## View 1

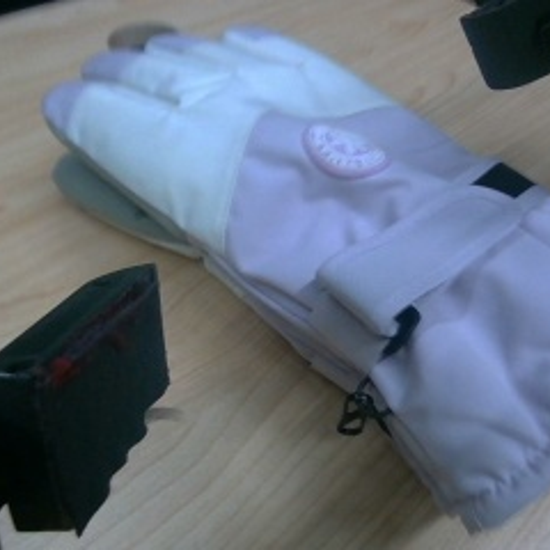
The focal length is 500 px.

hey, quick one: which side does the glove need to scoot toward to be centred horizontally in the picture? left
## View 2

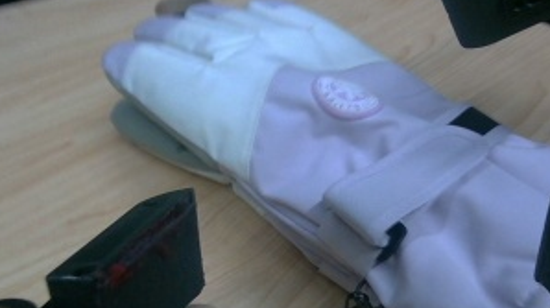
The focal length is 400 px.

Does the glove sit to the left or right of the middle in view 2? right
